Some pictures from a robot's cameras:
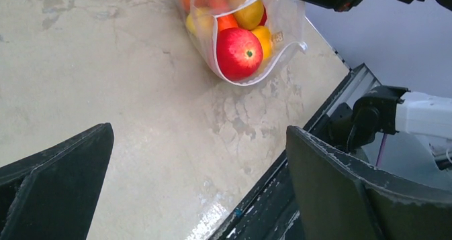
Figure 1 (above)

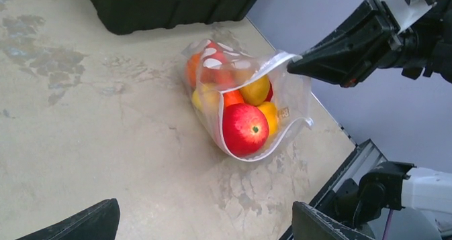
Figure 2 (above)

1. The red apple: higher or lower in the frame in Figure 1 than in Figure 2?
higher
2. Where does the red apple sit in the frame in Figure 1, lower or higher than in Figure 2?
higher
